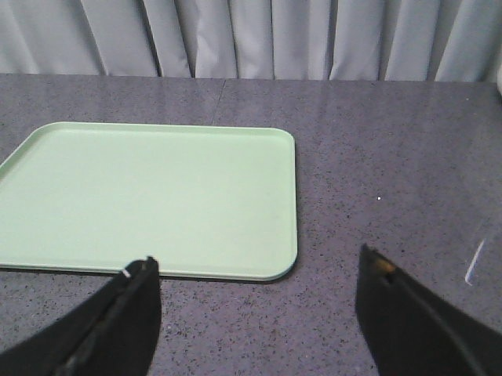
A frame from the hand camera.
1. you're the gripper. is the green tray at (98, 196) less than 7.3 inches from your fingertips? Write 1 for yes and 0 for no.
0
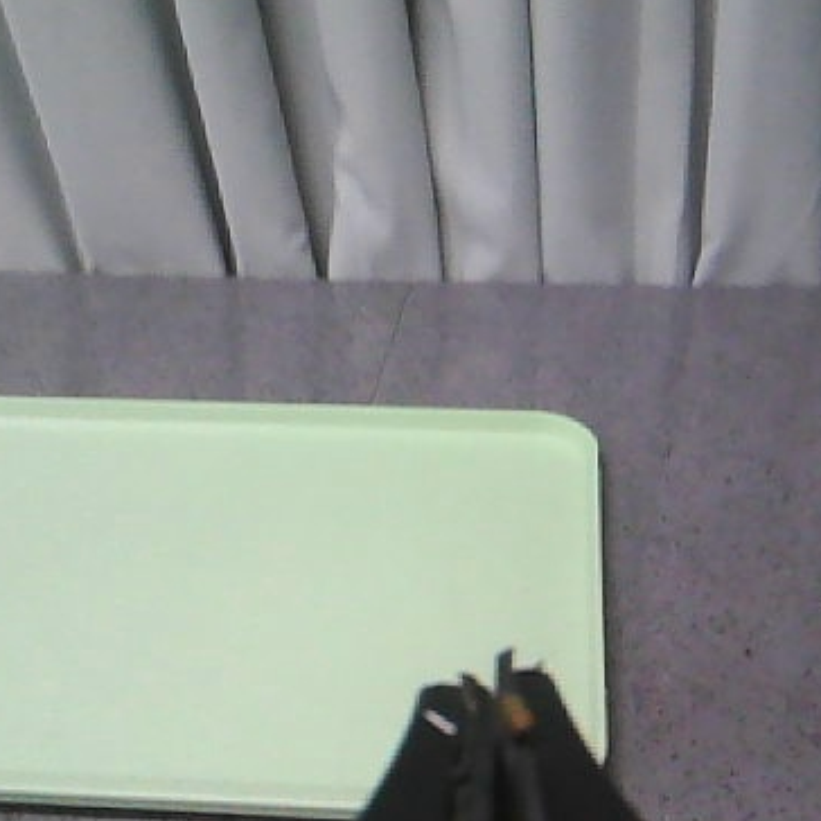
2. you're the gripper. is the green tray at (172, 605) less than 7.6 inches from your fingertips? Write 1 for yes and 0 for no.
0
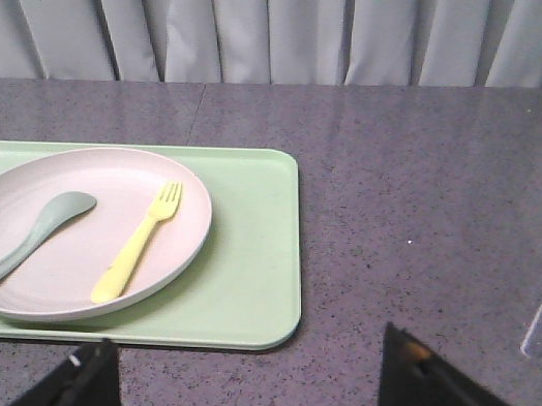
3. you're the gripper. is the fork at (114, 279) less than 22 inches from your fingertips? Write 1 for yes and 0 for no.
1
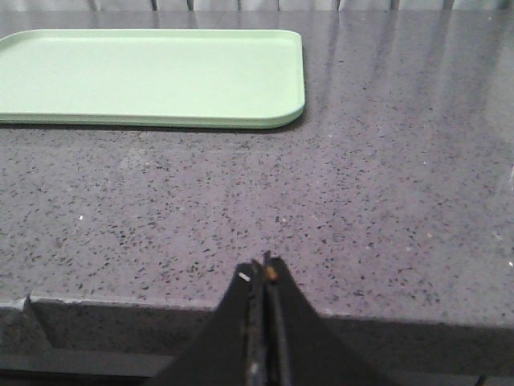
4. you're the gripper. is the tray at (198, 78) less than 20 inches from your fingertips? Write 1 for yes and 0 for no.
1
